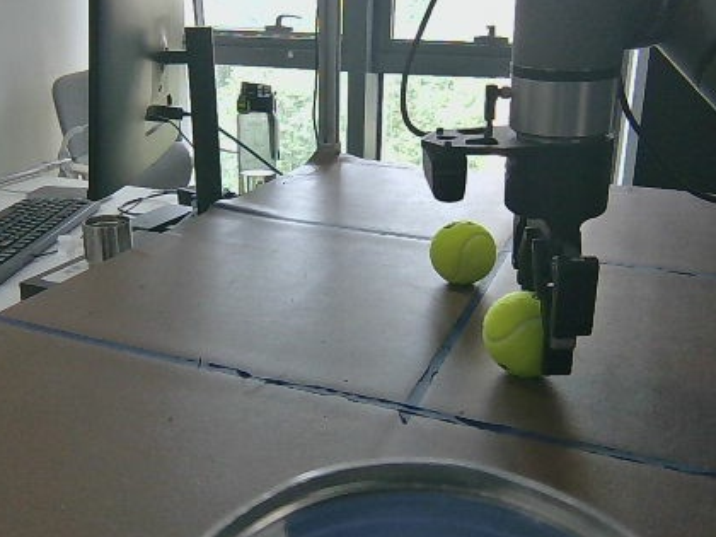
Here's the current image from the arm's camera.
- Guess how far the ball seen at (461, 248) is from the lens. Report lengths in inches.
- Close to 31.3 in.
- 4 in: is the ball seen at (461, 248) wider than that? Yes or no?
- no
